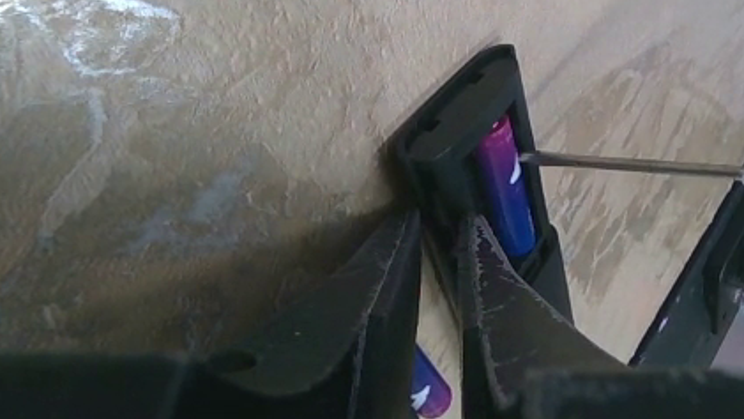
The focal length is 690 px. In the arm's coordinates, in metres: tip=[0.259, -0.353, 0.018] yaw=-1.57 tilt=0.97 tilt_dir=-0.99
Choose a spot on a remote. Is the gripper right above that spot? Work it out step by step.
Remote: at (462, 106)
Going straight down, the gripper lands at: (438, 227)
Error right in the image ≈ 0.010 m
Error up in the image ≈ 0.024 m
Image right, in the arm's axes = (cos(yaw), sin(yaw)) = (cos(-1.57), sin(-1.57)) = (0.001, -1.000)
Image up, in the arm's axes = (-sin(yaw), cos(yaw)) = (1.000, 0.001)
Move = error right × image right + error up × image up = 0.010 × (0.001, -1.000) + 0.024 × (1.000, 0.001) = (0.024, -0.010) m
Goal = tip + move = (0.259, -0.353) + (0.024, -0.010) = (0.283, -0.363) m
Distance to move = √(0.024² + (-0.010)²) = 0.026 m
Lined up (within 0.02 m)? 0.026 ≥ 0.02, so no
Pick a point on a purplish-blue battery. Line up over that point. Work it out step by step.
Purplish-blue battery: at (508, 188)
Going straight down, the gripper lands at: (438, 227)
Error right in the image ≈ 0.021 m
Error up in the image ≈ 0.002 m
Image right, in the arm's axes = (cos(yaw), sin(yaw)) = (cos(-1.57), sin(-1.57)) = (0.001, -1.000)
Image up, in the arm's axes = (-sin(yaw), cos(yaw)) = (1.000, 0.001)
Move = error right × image right + error up × image up = 0.021 × (0.001, -1.000) + 0.002 × (1.000, 0.001) = (0.002, -0.021) m
Goal = tip + move = (0.259, -0.353) + (0.002, -0.021) = (0.261, -0.374) m
Distance to move = √(0.002² + (-0.021)²) = 0.021 m
Lined up already (within 0.02 m)? 0.021 ≥ 0.02, so no
